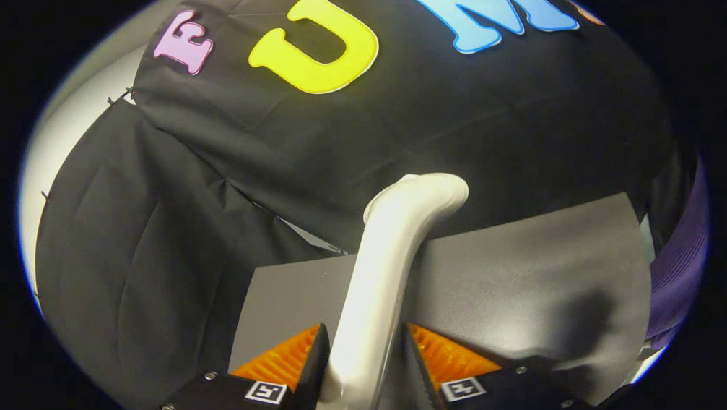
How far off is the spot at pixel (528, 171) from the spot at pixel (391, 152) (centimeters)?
roughly 37.1 cm
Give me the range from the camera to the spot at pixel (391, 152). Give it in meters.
About 0.628 m.
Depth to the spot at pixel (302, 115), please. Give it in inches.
Depth: 23.4 in.
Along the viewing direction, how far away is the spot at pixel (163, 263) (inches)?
23.0 in or so.
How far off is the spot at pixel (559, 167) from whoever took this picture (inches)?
It's about 17.4 in away.
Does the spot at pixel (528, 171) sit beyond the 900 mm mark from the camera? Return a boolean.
false
